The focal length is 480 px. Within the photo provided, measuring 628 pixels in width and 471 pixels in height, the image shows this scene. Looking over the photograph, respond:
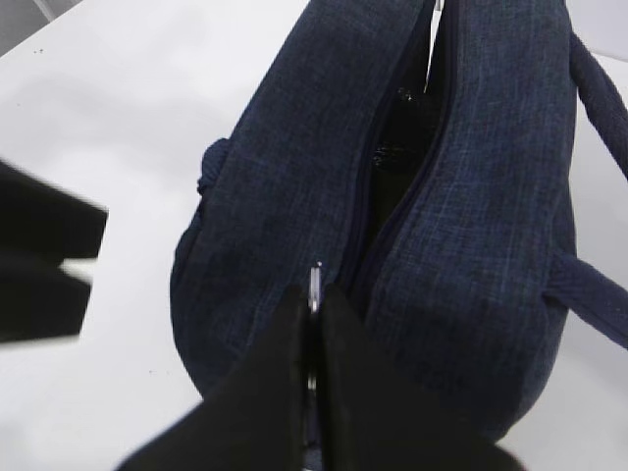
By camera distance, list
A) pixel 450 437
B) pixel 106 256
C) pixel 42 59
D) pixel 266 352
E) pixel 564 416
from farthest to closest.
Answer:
pixel 42 59 > pixel 106 256 > pixel 564 416 > pixel 266 352 > pixel 450 437

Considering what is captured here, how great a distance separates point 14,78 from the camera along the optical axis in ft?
1.978

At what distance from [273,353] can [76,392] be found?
0.343m

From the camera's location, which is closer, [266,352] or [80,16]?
[266,352]

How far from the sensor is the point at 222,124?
19.36 inches

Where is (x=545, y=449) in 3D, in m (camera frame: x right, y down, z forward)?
(0.137, 0.139, 0.290)

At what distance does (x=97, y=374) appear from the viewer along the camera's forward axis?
14.47 inches

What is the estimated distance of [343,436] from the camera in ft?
0.205

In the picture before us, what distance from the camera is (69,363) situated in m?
0.376

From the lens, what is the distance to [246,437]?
6.2 cm

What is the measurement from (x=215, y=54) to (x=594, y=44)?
0.391 metres

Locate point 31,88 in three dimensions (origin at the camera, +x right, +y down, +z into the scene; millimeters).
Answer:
(-341, -155, 583)

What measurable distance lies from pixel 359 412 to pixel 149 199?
0.420 metres

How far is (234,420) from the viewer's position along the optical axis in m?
0.066

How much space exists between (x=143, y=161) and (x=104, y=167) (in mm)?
41

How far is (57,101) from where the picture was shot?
0.560 m

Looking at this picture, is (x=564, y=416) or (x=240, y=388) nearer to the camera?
(x=240, y=388)

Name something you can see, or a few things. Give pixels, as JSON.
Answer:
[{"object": "loop handle", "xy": [594, 288]}]
